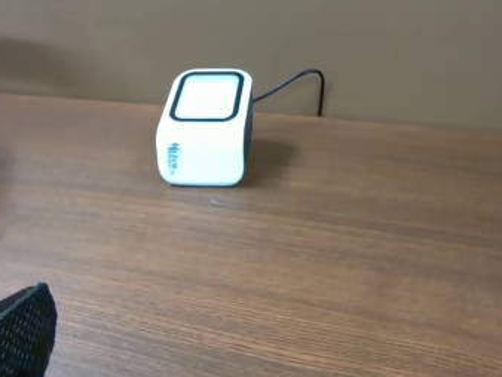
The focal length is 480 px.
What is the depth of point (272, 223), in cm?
43.5
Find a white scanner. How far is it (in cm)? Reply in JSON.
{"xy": [204, 131], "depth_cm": 47.8}
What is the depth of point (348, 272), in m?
0.375
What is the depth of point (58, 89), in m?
0.749
